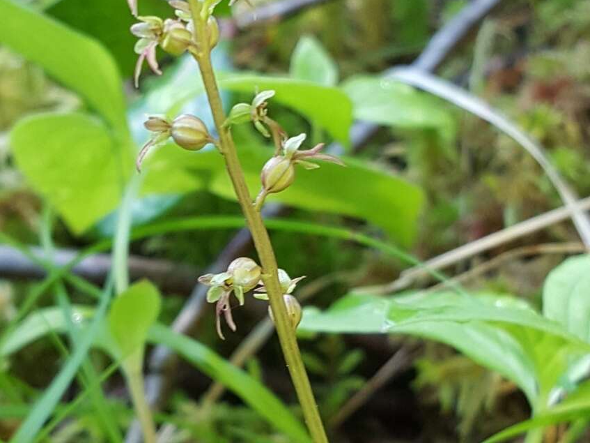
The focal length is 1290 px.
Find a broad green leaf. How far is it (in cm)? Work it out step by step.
Position in the image: (304, 191)
Edges: (148, 162), (421, 203)
Apparent size = sqrt((421 - 148)^2 + (203 - 162)^2) = 276 px
Real size: about 4.7 cm
Depth = focal length * real size / apparent size = 1290 * 4.7 / 276 = 22.0 cm
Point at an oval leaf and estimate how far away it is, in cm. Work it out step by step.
Position in the image: (462, 330)
Edges: (304, 310), (584, 350)
Apparent size = sqrt((584 - 304)^2 + (350 - 310)^2) = 283 px
Real size: about 3.7 cm
Depth = focal length * real size / apparent size = 1290 * 3.7 / 283 = 16.9 cm
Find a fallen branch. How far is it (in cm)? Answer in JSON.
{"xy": [361, 134], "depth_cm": 25.4}
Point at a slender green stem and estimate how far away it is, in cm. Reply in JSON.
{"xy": [315, 424], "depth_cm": 13.6}
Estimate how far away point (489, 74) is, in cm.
27.5
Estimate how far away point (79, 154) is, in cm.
21.6
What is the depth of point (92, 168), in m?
0.220
